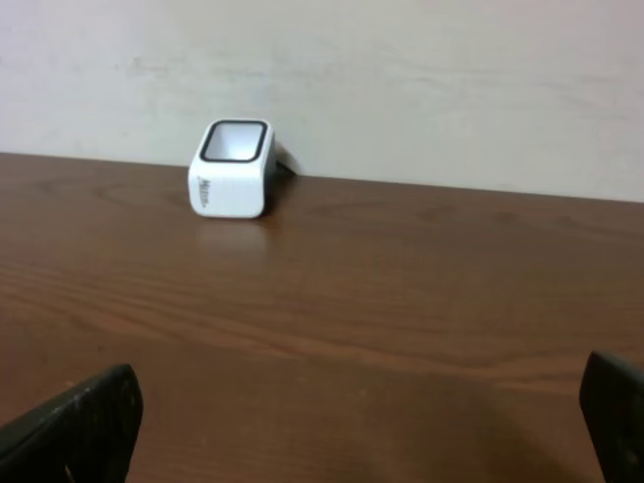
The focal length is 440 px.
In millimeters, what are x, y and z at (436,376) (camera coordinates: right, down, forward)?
(85, 99, 314)

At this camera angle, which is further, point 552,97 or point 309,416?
point 552,97

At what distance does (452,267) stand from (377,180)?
0.221 meters

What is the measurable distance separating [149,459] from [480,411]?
0.212 m

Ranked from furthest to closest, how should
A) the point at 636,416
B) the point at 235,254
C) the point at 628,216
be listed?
1. the point at 628,216
2. the point at 235,254
3. the point at 636,416

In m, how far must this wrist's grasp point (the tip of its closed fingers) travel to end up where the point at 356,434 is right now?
0.203

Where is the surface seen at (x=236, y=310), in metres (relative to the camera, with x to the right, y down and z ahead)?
(-0.073, 0.060, 0.383)

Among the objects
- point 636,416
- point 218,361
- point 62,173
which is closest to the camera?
point 636,416

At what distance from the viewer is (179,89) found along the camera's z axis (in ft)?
2.000

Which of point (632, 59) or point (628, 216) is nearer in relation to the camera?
point (632, 59)

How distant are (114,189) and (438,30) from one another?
46.5 centimetres

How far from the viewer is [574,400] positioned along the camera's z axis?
289mm

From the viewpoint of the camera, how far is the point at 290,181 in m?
0.620

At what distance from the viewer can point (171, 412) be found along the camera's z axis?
0.971ft

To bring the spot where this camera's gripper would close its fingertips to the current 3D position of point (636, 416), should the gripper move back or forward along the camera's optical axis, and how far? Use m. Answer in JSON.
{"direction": "back", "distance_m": 0.021}

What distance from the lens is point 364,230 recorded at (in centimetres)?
49.8

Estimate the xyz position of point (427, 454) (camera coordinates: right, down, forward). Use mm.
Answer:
(65, 130, 262)

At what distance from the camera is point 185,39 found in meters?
0.573

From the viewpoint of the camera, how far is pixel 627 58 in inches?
18.34

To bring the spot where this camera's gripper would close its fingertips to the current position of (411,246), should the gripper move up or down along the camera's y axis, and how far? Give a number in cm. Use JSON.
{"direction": "up", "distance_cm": 2.9}

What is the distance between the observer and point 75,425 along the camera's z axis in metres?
0.076

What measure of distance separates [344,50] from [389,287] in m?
0.309

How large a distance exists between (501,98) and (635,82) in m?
0.150

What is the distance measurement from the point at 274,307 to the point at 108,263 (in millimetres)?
189

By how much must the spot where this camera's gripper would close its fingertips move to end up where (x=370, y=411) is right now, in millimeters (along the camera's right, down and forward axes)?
(27, 80, 196)

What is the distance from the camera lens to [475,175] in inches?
22.54

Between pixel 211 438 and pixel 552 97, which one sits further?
pixel 552 97
